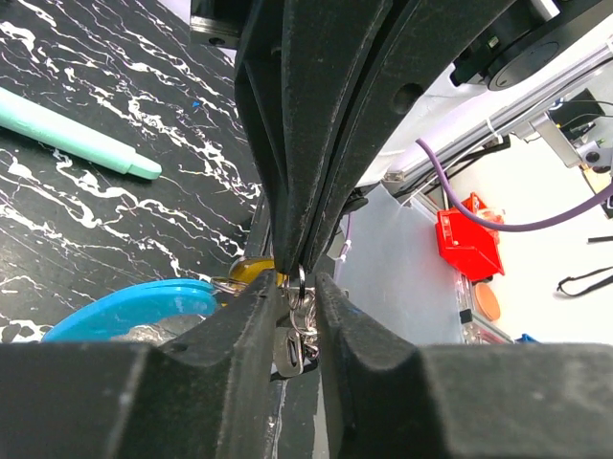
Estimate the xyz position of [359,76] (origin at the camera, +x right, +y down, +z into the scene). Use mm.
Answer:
(16, -40, 97)

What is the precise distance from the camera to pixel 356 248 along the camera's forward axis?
2.229 ft

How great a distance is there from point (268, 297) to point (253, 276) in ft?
0.160

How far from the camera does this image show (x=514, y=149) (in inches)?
107.42

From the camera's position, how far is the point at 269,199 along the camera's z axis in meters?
0.149

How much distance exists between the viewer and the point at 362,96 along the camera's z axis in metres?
0.100

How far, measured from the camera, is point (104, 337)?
0.516 ft

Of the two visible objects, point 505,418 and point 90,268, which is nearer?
point 505,418

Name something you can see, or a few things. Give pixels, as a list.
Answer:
- keyring [300, 330]

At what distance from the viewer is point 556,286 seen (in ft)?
7.135

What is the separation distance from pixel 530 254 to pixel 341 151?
2704mm

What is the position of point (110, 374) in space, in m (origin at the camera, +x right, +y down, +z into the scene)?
(-0.016, 0.012, 0.032)

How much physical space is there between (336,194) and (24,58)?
1.558 feet

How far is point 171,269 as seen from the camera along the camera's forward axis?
0.422 meters

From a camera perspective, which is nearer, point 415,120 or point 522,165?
point 415,120

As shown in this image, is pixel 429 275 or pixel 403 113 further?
pixel 429 275

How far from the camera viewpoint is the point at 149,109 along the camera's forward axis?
0.506 meters

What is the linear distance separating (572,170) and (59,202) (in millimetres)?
2920
